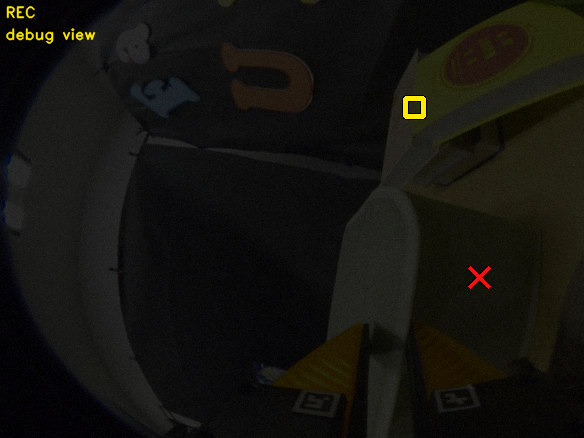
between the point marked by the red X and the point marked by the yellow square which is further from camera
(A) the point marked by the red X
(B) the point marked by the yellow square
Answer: (B)
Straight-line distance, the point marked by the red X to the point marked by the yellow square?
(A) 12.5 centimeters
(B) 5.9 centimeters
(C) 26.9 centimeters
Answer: (C)
